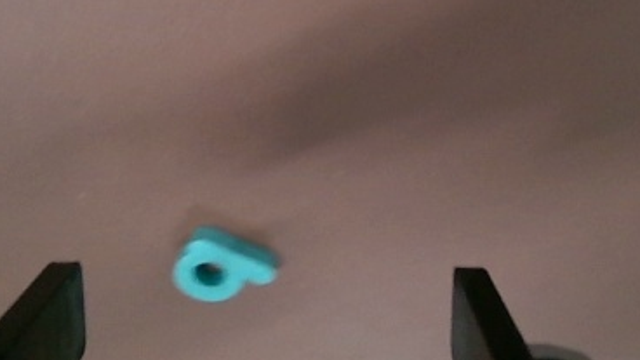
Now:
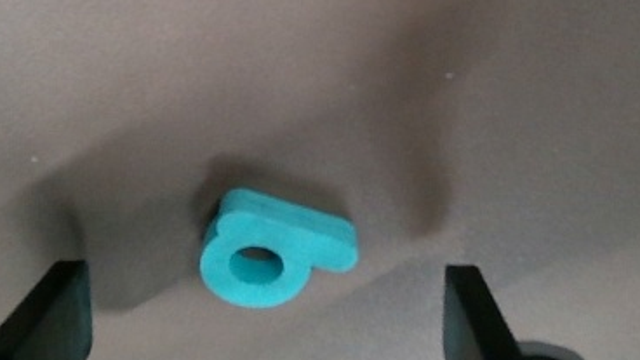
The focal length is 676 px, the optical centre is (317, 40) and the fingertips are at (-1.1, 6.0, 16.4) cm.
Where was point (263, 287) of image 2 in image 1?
[212, 288]
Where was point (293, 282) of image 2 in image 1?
[232, 287]
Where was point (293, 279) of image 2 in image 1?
[232, 285]
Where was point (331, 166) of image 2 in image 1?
[264, 218]
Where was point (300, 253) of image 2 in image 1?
[238, 270]
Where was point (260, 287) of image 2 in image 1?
[211, 288]
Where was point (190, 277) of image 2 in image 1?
[164, 277]
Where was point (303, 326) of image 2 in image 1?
[235, 315]
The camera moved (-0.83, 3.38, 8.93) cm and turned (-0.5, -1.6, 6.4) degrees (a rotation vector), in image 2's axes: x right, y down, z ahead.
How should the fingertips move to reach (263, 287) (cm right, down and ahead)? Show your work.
In image 1: (212, 288)
Lens distortion: small
Corrected for the turn = (212, 288) rotated by (0.5, 1.6, -6.4) degrees = (259, 290)
Parallax in x = 259 − 263 = -4 px, too small to triangulate
Depth ≈ 14.7 cm
Right of the camera = (x − centre x) × depth ÷ focal length = (263 − 317) × 14.7 ÷ 676 = -1.2 cm
Down from the camera = (y − centre y) × depth ÷ focal length = (287 − 40) × 14.7 ÷ 676 = 5.4 cm
From the fingertips = (right, down, depth) − fingertips = (-1.2, 5.4, 14.7) − (-1.1, 6.0, 16.4) = (-0.1, -0.6, -1.7) cm
Would the fingertips close on that exact spot? yes
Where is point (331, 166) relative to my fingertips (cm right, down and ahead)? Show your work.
In image 1: (264, 218)
Lens distortion: small
Corrected for the turn = (264, 218) rotated by (0.5, 1.6, -6.4) degrees = (303, 215)
Parallax in y = 215 − 166 = 49 px
Pixels from centre = 215 − 40 = 175 px
Depth = (focal length × move down − pixels from centre × move ahead) ÷ parallax = (676 × 3.38 − 175 × 8.93) ÷ 49 = (2284.88 − 1562.75) ÷ 49 = 722.13 ÷ 49 = 14.7 cm
Right of the camera = (x − centre x) × depth ÷ focal length = (331 − 317) × 14.7 ÷ 676 = 0.3 cm
Down from the camera = (y − centre y) × depth ÷ focal length = (166 − 40) × 14.7 ÷ 676 = 2.7 cm
From the fingertips = (right, down, depth) − fingertips = (0.3, 2.7, 14.7) − (-1.1, 6.0, 16.4) = (1.4, -3.3, -1.7) cm
Would the fingertips close on that exact spot? no
